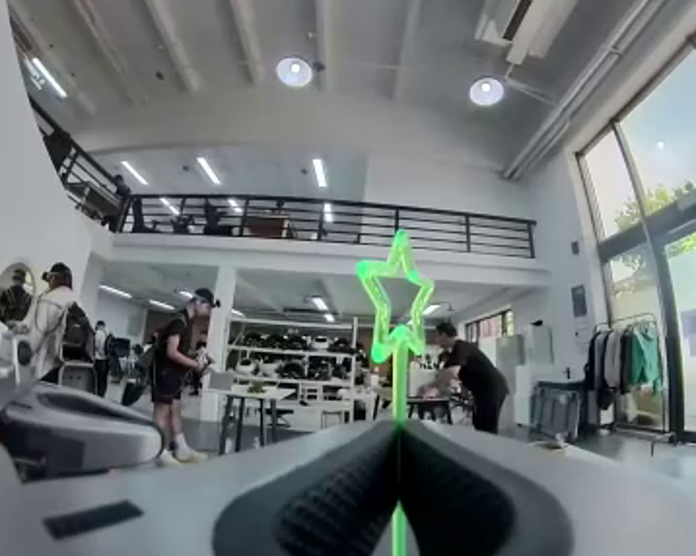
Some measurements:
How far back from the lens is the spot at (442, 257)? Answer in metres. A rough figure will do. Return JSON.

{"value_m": 4.69}

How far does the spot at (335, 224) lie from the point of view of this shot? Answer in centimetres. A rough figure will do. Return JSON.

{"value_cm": 550}

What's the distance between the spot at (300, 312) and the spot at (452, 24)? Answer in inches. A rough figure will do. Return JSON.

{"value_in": 296}

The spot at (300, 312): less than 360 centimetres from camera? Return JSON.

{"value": false}

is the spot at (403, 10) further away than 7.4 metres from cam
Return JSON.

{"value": false}

